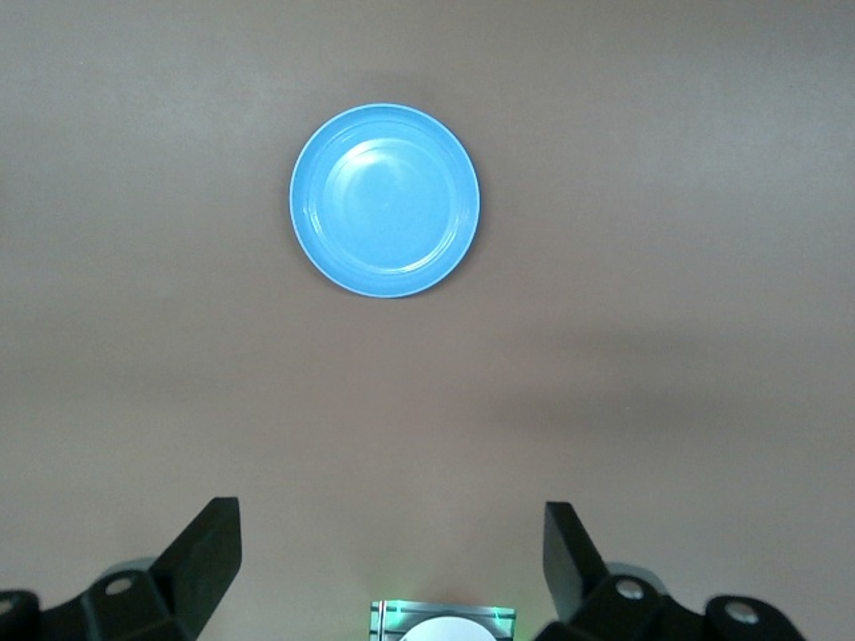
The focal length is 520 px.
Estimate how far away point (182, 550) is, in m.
0.12
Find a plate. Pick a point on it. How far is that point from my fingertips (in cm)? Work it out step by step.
Where the fingertips would meet: pixel (396, 510), depth ≈ 16.4 cm
Plate: pixel (384, 183), depth ≈ 55.1 cm
Forward = object depth - fingertip depth = 55.1 - 16.4 = 38.7 cm
Right of the fingertips ≈ -3.9 cm
Down from the fingertips ≈ -20.8 cm
Total distance = sqrt(forward^2 + right^2 + down^2) = sqrt(38.7^2 + (-3.9)^2 + (-20.8)^2) = 44.1 cm
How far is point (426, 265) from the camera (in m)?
0.56
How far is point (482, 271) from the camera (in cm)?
57.8
